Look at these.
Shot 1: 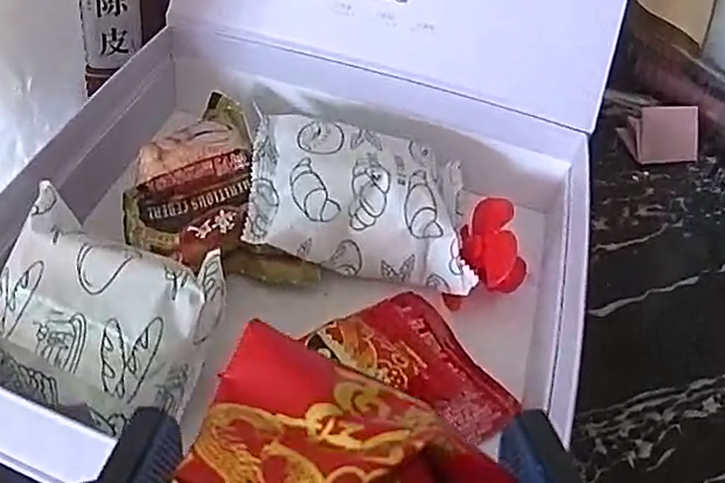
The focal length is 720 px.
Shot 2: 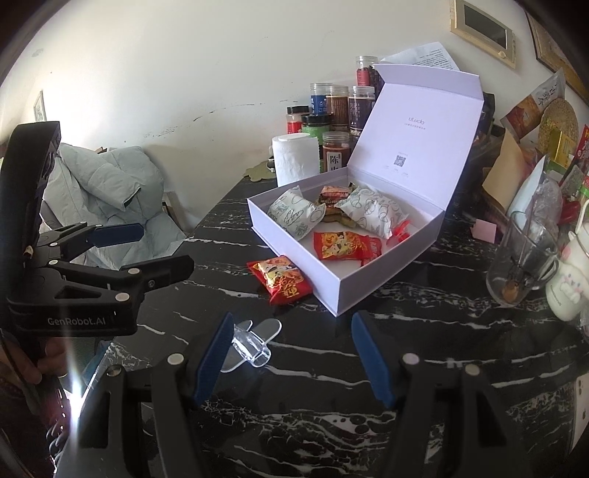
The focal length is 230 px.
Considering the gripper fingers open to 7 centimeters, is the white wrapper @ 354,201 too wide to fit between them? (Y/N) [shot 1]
Y

